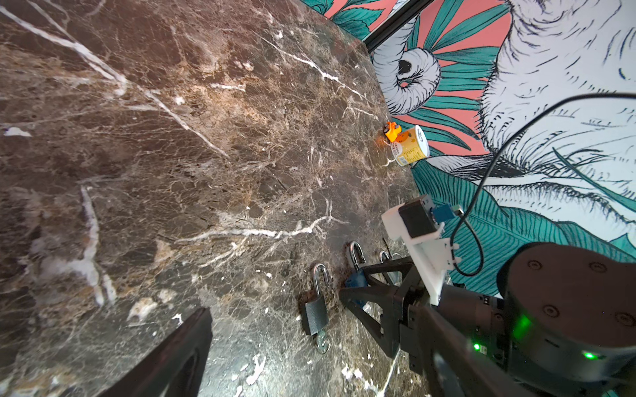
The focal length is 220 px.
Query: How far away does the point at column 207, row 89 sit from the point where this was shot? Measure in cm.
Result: around 22.8 cm
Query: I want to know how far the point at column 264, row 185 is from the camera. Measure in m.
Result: around 0.246 m
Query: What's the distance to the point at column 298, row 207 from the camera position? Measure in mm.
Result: around 272 mm
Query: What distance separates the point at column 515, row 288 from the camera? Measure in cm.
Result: around 14.0 cm
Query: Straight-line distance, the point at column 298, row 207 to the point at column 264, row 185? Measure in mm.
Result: around 50 mm
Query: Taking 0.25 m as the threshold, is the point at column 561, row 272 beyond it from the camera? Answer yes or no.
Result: no
